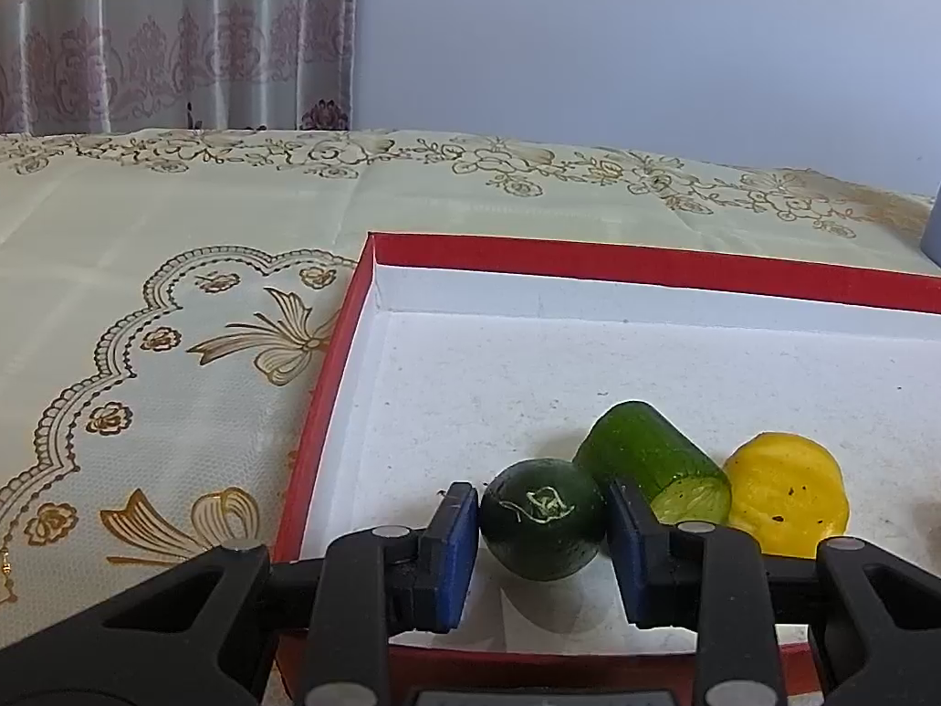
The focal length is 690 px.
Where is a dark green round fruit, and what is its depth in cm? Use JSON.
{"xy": [542, 532], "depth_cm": 14.0}
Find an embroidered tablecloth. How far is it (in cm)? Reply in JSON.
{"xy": [47, 294], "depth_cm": 26.1}
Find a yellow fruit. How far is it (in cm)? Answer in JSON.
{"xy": [791, 505], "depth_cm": 18.1}
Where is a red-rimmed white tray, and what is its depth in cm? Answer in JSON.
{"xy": [732, 262], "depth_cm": 29.5}
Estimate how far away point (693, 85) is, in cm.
103.6
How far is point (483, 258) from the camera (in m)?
0.281
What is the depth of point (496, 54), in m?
1.108
